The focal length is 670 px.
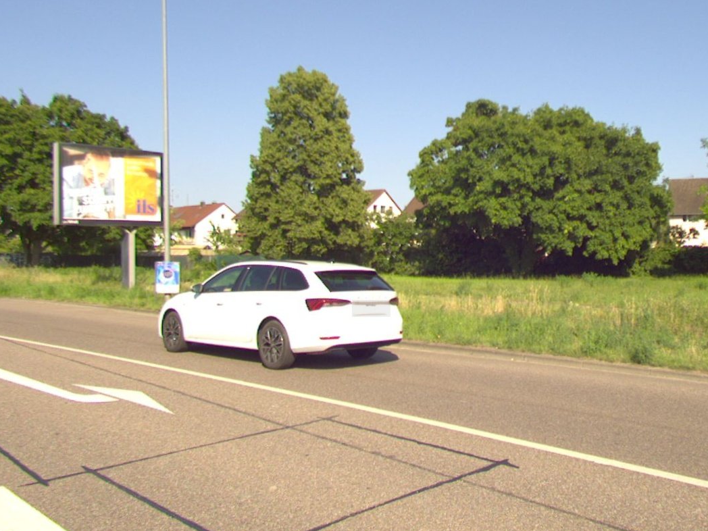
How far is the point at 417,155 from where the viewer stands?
43.9 metres

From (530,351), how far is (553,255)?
33.5 m

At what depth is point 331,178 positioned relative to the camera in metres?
46.9

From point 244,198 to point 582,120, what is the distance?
24.6 metres

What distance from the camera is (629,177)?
3523cm

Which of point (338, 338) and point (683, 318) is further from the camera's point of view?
point (683, 318)

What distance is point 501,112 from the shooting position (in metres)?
37.1

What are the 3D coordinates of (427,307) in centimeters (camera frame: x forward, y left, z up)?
(831, -92, -51)

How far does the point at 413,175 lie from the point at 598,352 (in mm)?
31969

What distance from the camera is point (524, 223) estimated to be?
4140cm

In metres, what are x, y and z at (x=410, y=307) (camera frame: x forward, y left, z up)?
(8.21, -0.70, -0.50)

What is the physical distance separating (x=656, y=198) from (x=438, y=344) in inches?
1261

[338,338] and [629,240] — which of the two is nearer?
[338,338]

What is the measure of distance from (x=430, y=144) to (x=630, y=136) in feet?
41.2

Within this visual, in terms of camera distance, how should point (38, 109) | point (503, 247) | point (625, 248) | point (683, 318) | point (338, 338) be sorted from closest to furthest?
point (338, 338)
point (683, 318)
point (625, 248)
point (503, 247)
point (38, 109)

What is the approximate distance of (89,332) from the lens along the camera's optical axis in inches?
597

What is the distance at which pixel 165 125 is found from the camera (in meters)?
20.6

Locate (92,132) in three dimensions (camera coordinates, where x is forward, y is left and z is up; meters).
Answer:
(60.97, 21.94, 11.08)

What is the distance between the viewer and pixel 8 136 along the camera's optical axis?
57.1 m

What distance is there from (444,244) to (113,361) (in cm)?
3921

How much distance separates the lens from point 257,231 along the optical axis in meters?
49.4

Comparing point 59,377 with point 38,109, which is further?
point 38,109

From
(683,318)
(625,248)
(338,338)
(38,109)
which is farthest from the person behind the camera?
(38,109)
